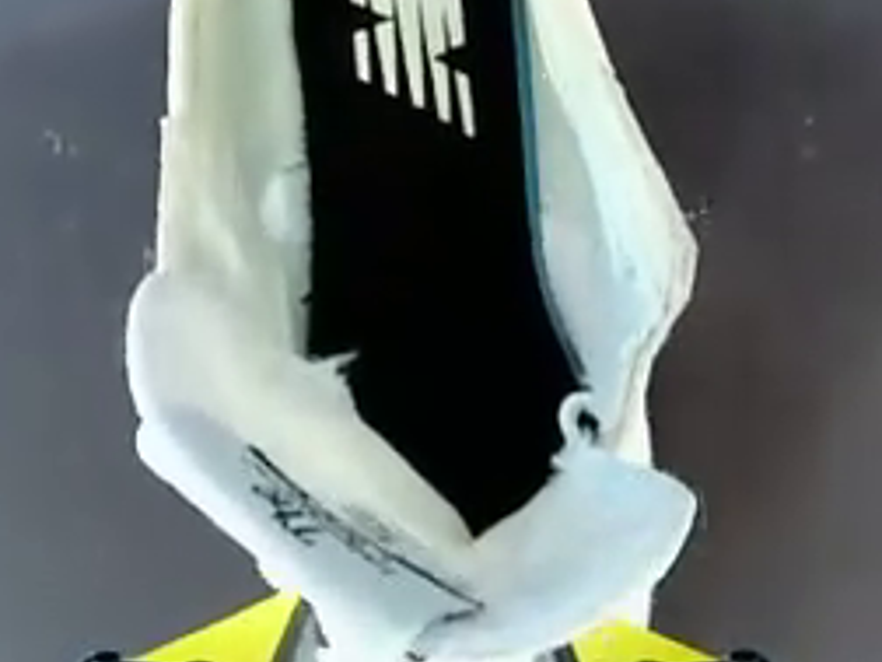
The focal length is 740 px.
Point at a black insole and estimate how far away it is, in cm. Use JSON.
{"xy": [418, 246], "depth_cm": 18.0}
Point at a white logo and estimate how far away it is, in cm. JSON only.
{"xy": [407, 22], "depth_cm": 16.8}
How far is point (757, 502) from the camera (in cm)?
22.7
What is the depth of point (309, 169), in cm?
18.1
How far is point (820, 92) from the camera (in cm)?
20.1
